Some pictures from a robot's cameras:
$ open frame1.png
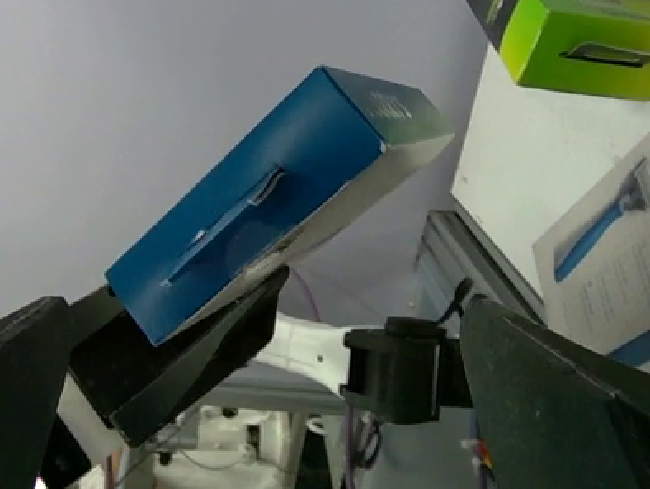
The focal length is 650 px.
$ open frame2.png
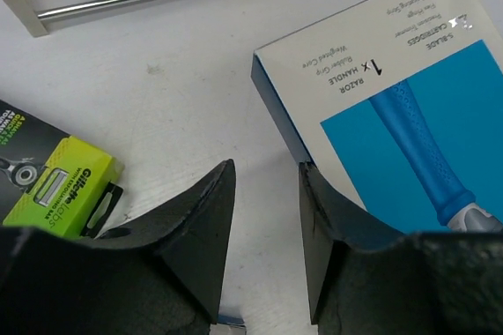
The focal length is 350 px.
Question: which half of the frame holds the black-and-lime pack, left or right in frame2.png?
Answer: left

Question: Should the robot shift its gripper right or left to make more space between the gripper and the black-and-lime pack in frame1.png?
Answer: left

